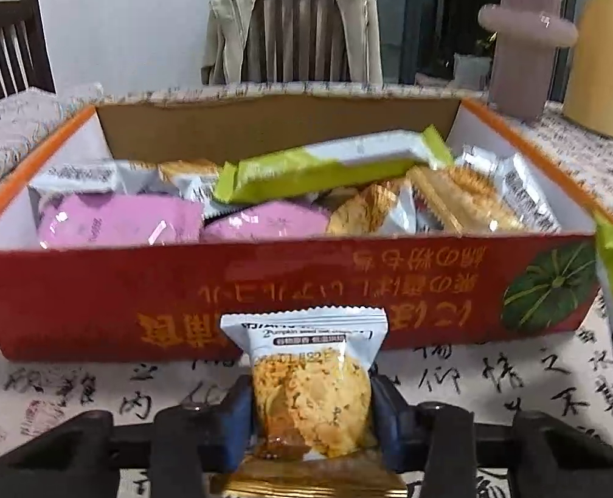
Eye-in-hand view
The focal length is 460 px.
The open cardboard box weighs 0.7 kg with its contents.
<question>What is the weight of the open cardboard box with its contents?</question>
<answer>0.7 kg</answer>
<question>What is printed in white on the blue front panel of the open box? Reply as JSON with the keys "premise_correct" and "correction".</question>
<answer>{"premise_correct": false, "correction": "The front panel of the open box is red, not blue, and its lettering is gold or orange, not white."}</answer>
<question>Along the viewing direction, how far away is the point at pixel (526, 48)?</question>
<answer>539 millimeters</answer>
<question>depth of pixel (338, 372)</question>
<answer>133 millimeters</answer>
<question>Could you estimate how far pixel (361, 380) is from the camera?</question>
<answer>133 millimeters</answer>
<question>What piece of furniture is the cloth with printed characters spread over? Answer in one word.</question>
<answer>Table</answer>
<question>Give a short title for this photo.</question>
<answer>Gripper holding a wrapped snack</answer>
<question>Is the box at pixel (274, 290) nearer to the camera than pixel (353, 467), or the other way round?</question>
<answer>Pixel (353, 467)</answer>
